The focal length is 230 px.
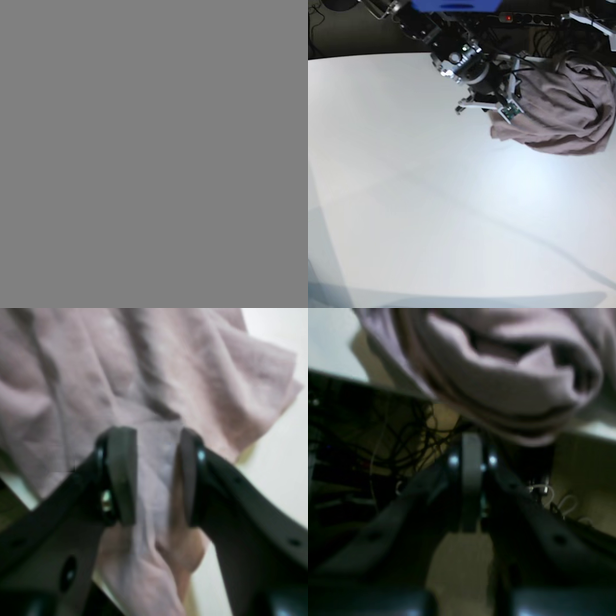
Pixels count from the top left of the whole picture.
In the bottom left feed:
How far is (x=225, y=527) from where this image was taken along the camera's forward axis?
78mm

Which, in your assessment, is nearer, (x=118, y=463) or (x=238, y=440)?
(x=118, y=463)

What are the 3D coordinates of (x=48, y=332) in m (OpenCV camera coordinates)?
(-0.052, -0.065, 0.117)

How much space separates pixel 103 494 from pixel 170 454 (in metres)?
0.042

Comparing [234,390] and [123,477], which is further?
[234,390]

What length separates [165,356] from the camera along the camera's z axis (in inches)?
4.89

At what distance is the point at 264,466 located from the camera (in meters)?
0.140

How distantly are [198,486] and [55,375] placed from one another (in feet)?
0.290

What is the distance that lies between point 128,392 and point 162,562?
3.43 inches

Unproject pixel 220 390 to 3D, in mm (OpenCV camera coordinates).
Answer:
(36, -38, 126)

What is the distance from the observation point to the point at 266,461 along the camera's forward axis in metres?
0.141

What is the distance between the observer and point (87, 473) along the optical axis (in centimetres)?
8.7

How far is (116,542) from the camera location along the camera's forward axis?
4.71 inches

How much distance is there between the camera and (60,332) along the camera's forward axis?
0.388 ft

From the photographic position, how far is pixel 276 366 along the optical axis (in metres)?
0.125

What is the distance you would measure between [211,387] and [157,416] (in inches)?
1.36

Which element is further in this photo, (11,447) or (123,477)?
(11,447)
